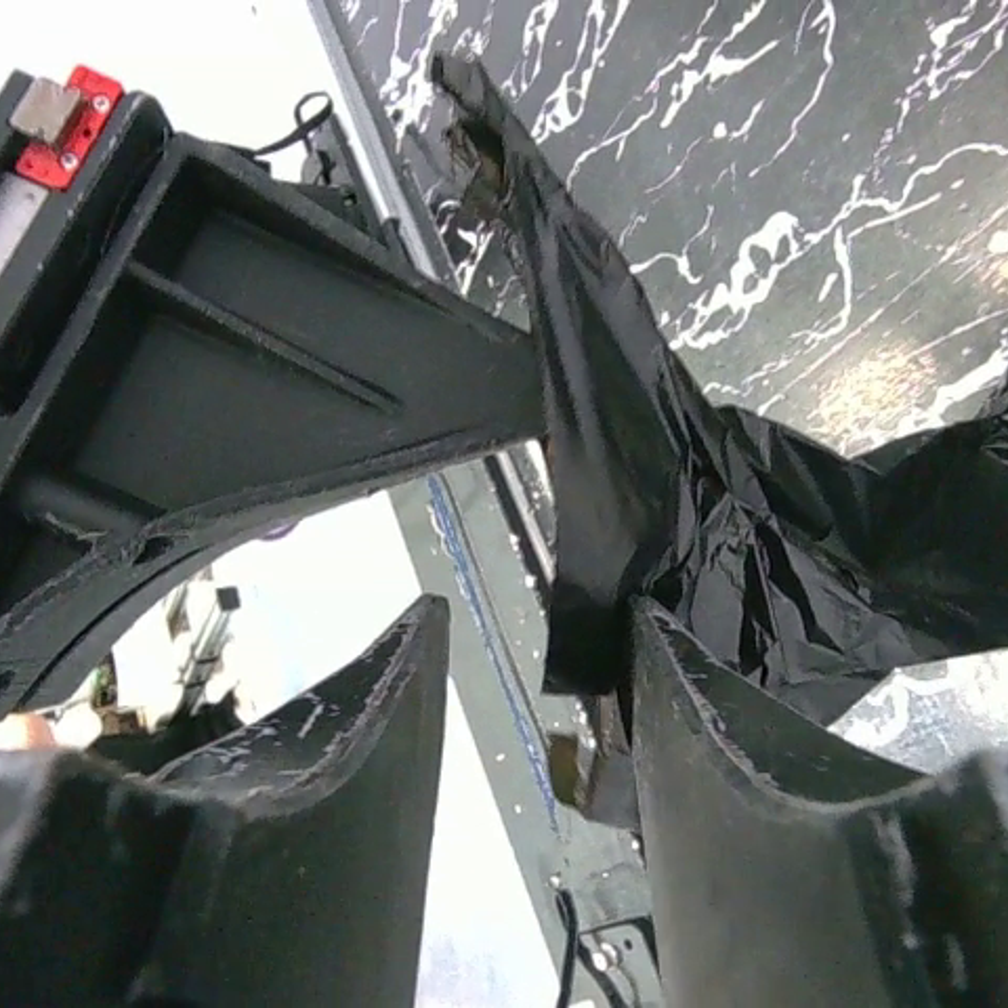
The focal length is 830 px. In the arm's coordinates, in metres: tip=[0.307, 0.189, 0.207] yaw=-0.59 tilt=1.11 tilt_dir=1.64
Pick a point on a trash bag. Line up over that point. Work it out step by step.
Trash bag: at (996, 530)
Where the gripper would land: (953, 547)
Gap right in the picture ~ 0.010 m
Gap up in the picture ~ 0.005 m
Picture right, in the arm's axes = (cos(yaw), sin(yaw)) = (cos(-0.59), sin(-0.59)) = (0.831, -0.556)
Picture up, in the arm's axes = (-sin(yaw), cos(yaw)) = (0.556, 0.831)
Move = gap right * picture right + gap up * picture up = 0.010 * (0.831, -0.556) + 0.005 * (0.556, 0.831) = (0.011, -0.001) m
New position = tip + move = (0.307, 0.189) + (0.011, -0.001) = (0.318, 0.188) m
Distance to move = sqrt(0.011**2 + (-0.001)**2) = 0.011 m
Lined up already (within 0.02 m)? 0.011 < 0.02, so yes
